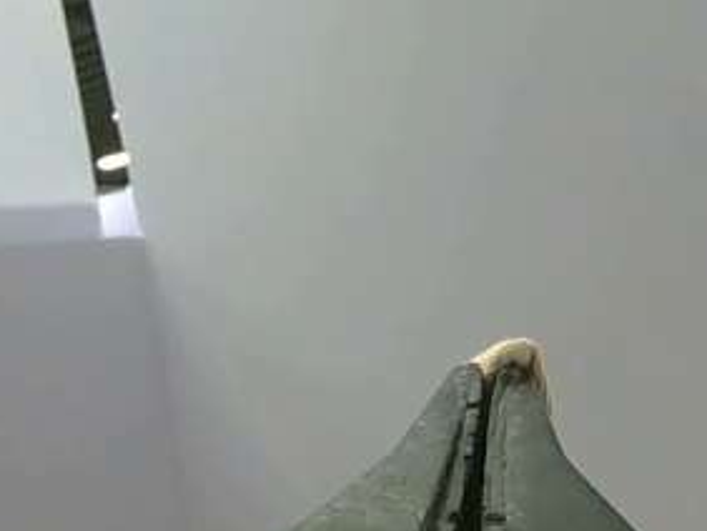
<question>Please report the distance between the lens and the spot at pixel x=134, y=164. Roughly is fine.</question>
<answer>107 centimeters.</answer>
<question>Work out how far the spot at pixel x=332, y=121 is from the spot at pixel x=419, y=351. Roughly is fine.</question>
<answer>21 centimeters.</answer>
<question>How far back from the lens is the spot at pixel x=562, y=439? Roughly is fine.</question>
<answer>73 centimeters.</answer>
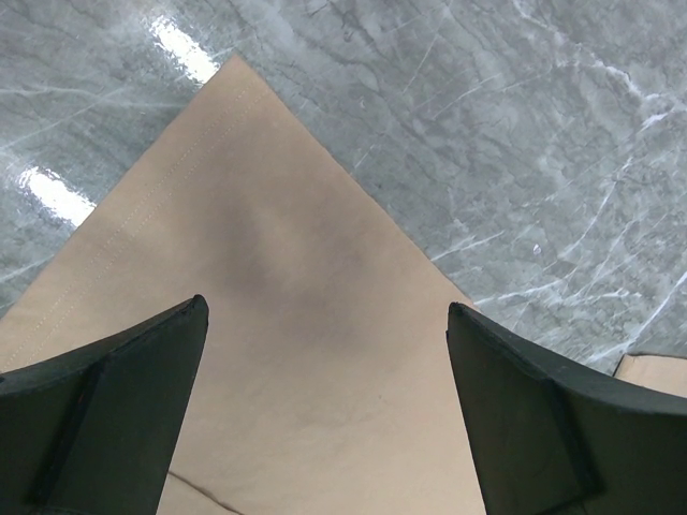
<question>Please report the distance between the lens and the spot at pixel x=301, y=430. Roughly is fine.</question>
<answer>28 centimeters.</answer>
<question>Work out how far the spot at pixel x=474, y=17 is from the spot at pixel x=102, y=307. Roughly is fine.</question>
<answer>25 centimeters.</answer>
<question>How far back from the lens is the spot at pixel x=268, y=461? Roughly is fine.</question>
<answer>28 centimeters.</answer>
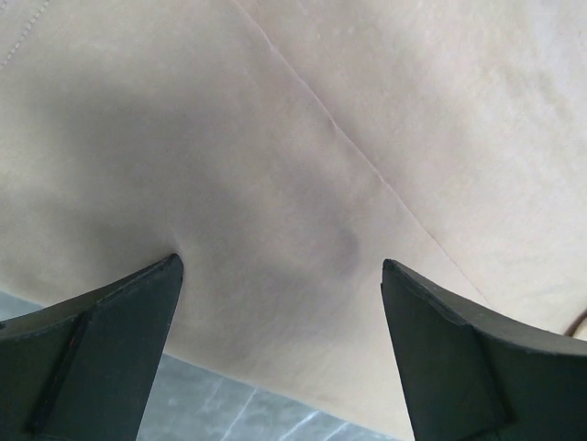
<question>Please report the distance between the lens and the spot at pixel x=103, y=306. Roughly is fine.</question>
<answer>9 centimeters.</answer>
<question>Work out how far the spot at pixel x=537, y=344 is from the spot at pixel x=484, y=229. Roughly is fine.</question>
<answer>16 centimeters.</answer>
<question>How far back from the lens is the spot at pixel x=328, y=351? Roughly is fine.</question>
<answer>21 centimeters.</answer>
